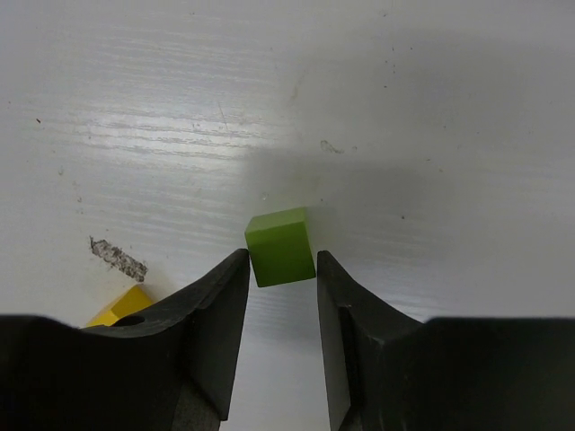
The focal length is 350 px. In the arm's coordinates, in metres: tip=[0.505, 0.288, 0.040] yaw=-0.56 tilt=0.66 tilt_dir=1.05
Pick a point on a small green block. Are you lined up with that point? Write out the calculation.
Small green block: pixel (280, 247)
Spot straight below the gripper: (281, 258)
Offset right in the picture ≈ 0.000 m
Offset up in the picture ≈ 0.006 m
Picture right, in the arm's axes = (cos(yaw), sin(yaw)) = (cos(-0.56), sin(-0.56)) = (0.847, -0.531)
Picture up, in the arm's axes = (-sin(yaw), cos(yaw)) = (0.531, 0.847)
Move = offset right × picture right + offset up × picture up = 0.000 × (0.847, -0.531) + 0.006 × (0.531, 0.847) = (0.003, 0.005) m
Goal = tip + move = (0.505, 0.288) + (0.003, 0.005) = (0.508, 0.293) m
Length of the move = √(0.003² + 0.005²) = 0.006 m
Lined up (within 0.02 m)? 0.006 < 0.02, so yes
